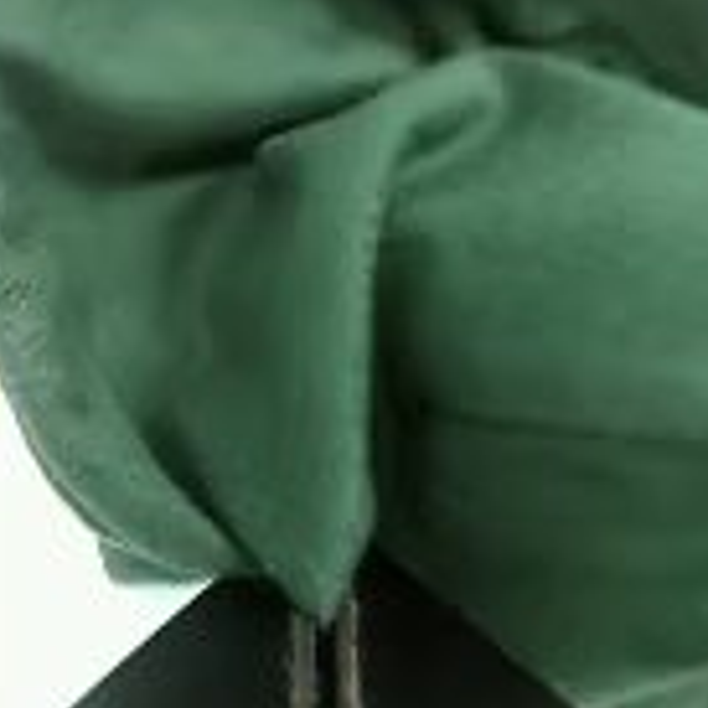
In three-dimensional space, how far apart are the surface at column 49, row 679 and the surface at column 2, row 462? 45 millimetres
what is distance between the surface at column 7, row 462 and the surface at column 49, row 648 38 millimetres
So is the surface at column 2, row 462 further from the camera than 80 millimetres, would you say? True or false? true
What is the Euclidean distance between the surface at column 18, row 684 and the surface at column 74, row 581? 19 millimetres
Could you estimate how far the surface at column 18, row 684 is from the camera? 202 millimetres
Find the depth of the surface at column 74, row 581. 202 millimetres
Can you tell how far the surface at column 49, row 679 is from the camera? 206 millimetres
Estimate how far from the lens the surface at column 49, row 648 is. 203 millimetres
